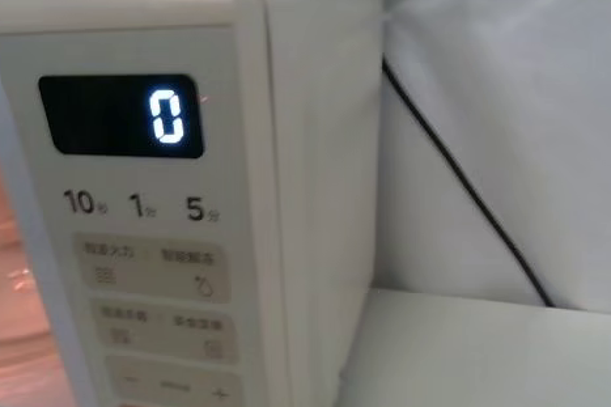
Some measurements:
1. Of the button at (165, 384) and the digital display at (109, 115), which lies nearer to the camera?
the digital display
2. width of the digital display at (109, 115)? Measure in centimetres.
2.3 centimetres
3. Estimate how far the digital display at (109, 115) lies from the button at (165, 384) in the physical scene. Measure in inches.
4.1 inches
